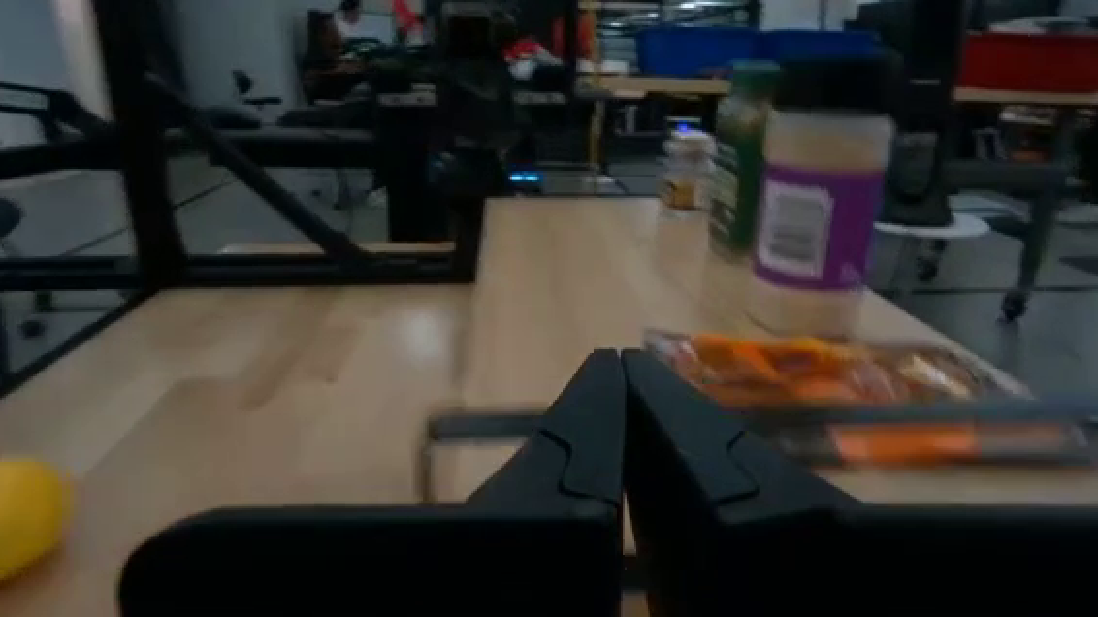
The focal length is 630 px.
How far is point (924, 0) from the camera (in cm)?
162.6
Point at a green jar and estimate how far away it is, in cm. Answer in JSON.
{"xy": [753, 80], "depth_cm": 33.2}
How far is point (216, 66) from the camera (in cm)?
556.0
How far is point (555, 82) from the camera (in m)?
0.618
